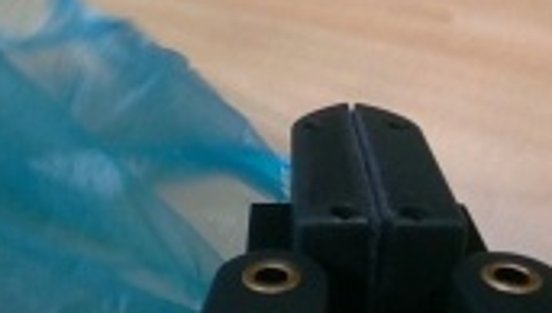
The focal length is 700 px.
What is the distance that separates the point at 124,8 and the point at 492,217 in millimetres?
224

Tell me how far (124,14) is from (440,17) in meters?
0.165

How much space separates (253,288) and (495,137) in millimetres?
194

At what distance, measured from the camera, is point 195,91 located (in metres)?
0.308

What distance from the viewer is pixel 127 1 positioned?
367 mm

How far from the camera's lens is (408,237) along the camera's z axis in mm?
79

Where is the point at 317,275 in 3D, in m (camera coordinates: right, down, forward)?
(0.004, 0.013, 0.075)

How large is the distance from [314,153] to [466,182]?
152 millimetres

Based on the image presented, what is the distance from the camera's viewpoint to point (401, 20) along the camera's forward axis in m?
0.295

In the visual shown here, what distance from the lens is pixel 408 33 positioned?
0.290m

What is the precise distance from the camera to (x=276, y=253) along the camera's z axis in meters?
0.079

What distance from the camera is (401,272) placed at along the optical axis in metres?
0.081

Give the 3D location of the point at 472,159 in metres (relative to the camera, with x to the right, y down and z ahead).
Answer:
(0.069, 0.001, 0.246)

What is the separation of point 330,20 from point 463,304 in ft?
0.816

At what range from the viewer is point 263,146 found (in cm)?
28.0

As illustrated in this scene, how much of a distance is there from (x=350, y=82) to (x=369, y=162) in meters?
0.193

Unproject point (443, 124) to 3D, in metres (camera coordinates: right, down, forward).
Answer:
(0.062, -0.012, 0.259)

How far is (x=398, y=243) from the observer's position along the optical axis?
3.13 inches
